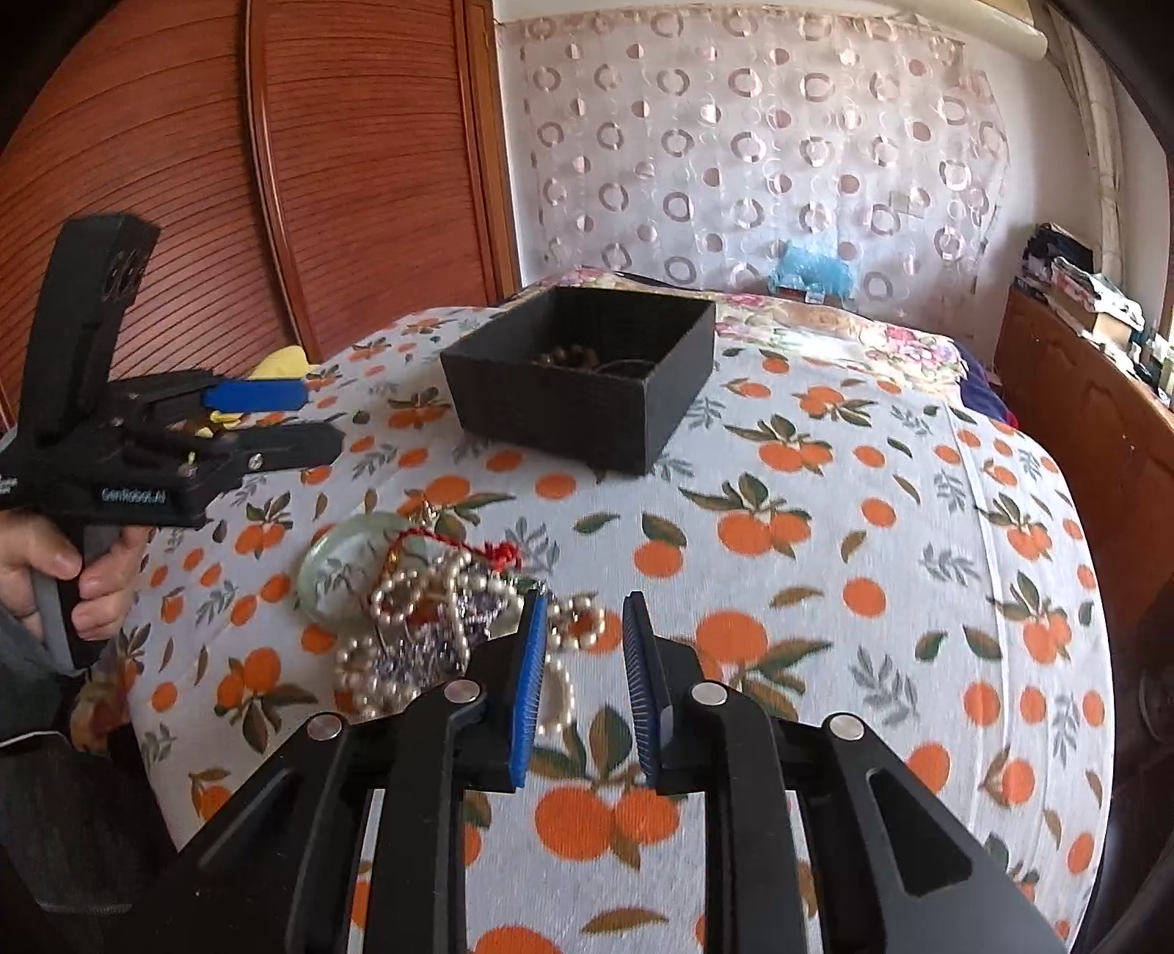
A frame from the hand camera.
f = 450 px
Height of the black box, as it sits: 2 inches
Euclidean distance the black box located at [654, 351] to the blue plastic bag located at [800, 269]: 73 inches
